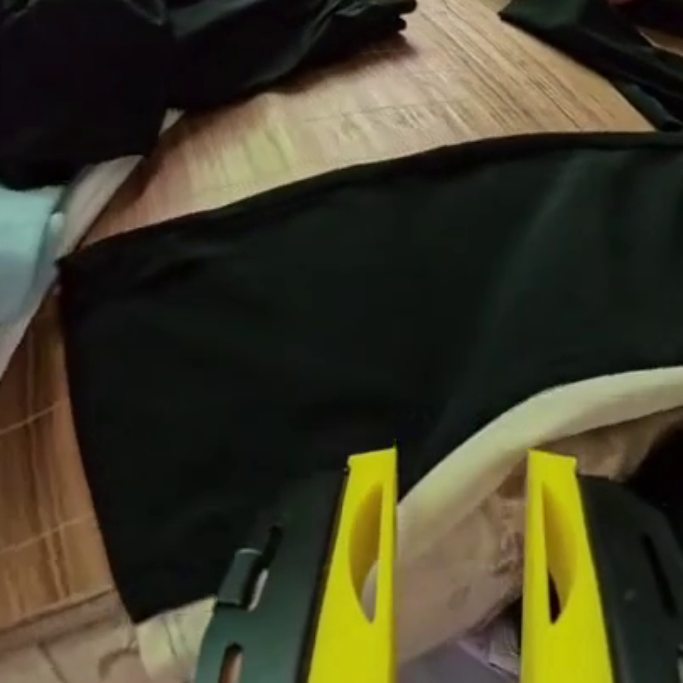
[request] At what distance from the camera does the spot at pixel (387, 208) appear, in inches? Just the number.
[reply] 12.6
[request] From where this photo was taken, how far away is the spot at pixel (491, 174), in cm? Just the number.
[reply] 34.4
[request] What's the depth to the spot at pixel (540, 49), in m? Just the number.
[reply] 0.522
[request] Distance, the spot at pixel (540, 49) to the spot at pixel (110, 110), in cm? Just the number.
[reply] 48.8
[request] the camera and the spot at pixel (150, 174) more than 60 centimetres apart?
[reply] no
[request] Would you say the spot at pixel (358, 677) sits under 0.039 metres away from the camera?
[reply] no
